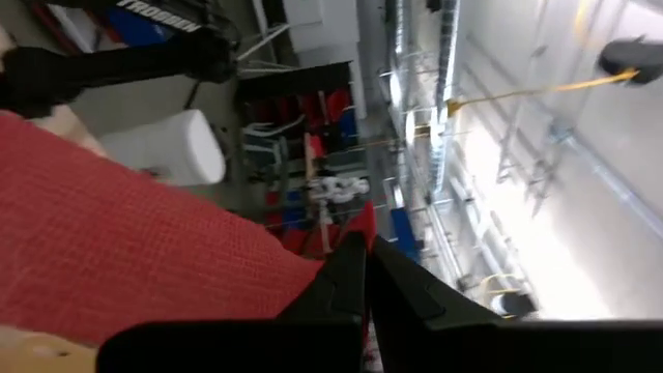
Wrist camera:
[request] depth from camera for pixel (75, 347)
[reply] about 49.1 cm
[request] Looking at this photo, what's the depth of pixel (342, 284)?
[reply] about 6.9 cm
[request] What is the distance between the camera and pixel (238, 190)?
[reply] about 408.8 cm
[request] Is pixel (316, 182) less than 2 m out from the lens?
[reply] no
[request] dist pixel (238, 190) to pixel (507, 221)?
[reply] about 314.8 cm
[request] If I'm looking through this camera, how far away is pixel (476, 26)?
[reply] about 364.6 cm
